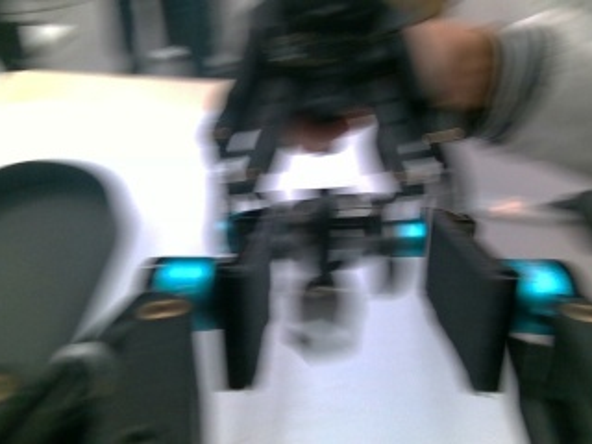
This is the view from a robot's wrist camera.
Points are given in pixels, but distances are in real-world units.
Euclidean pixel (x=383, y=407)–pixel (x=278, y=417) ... 6.9 centimetres
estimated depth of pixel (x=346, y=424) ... 25.5 centimetres
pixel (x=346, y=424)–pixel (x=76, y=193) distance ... 31.8 centimetres
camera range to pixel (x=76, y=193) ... 38.9 centimetres
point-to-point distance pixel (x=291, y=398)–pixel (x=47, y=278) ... 21.5 centimetres
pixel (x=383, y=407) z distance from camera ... 26.2 centimetres
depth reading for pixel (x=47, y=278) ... 32.4 centimetres
